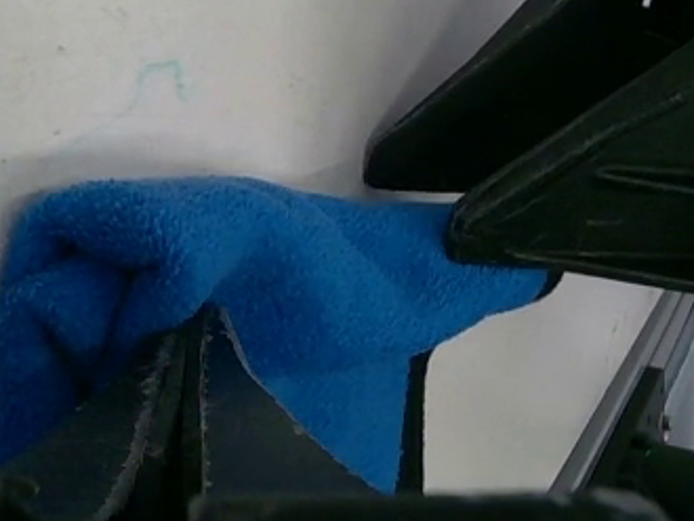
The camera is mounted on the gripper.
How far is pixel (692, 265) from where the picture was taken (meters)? Along the camera's viewing axis, pixel (692, 265) is 0.206 meters out.
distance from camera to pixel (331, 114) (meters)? Pixel (331, 114) lies at roughly 0.205 meters from the camera.
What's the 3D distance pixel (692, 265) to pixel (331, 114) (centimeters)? distance from pixel (692, 265) to pixel (331, 114) is roughly 9.3 centimeters
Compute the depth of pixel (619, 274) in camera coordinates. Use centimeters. The distance from the camera to pixel (619, 274) is 19.9 centimeters.
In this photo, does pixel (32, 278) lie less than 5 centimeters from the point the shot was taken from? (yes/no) no
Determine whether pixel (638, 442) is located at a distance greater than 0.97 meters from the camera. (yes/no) no
